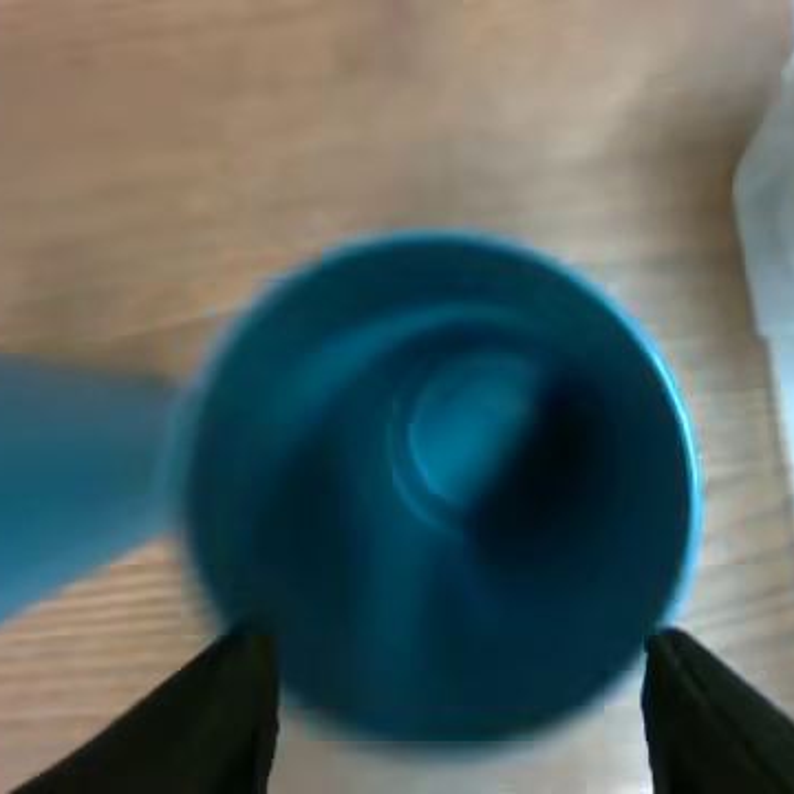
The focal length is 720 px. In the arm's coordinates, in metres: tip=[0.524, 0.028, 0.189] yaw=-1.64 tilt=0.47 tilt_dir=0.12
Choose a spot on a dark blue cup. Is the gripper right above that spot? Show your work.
Dark blue cup: at (435, 464)
Spot straight below the gripper: (508, 490)
Error right in the picture ≈ -0.028 m
Error up in the picture ≈ 0.009 m
Picture right, in the arm's axes = (cos(yaw), sin(yaw)) = (cos(-1.64), sin(-1.64)) = (-0.069, -0.998)
Picture up, in the arm's axes = (-sin(yaw), cos(yaw)) = (0.998, -0.069)
Move = error right * picture right + error up * picture up = -0.028 * (-0.069, -0.998) + 0.009 * (0.998, -0.069) = (0.011, 0.027) m
Target = tip + move = (0.524, 0.028) + (0.011, 0.027) = (0.535, 0.055) m
Length of the move = sqrt(0.011^2 + 0.027^2) = 0.029 m
Lined up (within 0.02 m)? 0.029 >= 0.02, so no
